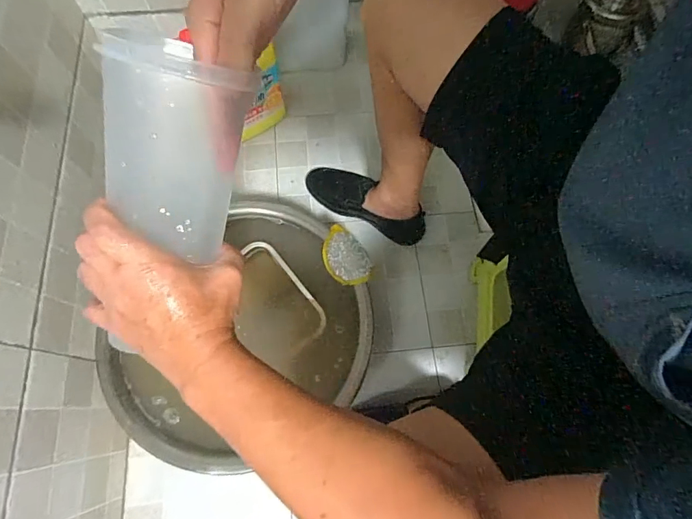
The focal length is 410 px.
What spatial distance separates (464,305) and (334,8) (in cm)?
78.2

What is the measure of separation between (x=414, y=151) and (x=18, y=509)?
746 mm

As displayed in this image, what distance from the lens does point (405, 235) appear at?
0.915m

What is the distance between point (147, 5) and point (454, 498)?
2.879 feet

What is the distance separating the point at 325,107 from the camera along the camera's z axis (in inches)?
40.24

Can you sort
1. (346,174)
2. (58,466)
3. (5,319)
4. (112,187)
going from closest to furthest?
(112,187) < (5,319) < (58,466) < (346,174)

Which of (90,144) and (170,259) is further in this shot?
(90,144)

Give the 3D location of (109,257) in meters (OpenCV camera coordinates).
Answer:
(-0.176, -0.002, 0.304)

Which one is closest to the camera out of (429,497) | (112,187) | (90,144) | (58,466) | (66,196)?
(429,497)

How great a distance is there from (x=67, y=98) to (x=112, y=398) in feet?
1.626

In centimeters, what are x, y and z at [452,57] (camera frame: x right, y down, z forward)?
(13.9, -26.4, 53.4)

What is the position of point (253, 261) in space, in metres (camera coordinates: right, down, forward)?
(-0.165, 0.004, 0.729)

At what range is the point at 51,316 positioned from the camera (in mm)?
605

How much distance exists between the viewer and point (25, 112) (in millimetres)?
567

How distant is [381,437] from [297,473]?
2.38 inches

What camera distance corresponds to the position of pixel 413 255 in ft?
2.964

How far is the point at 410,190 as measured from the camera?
77.7 centimetres

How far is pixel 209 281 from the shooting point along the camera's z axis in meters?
0.327

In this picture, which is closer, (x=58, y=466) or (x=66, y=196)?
(x=58, y=466)

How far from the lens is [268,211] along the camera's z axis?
782mm

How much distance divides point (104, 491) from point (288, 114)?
849 millimetres

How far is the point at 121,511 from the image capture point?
2.318 feet

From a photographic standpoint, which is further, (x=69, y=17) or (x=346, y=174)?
(x=346, y=174)
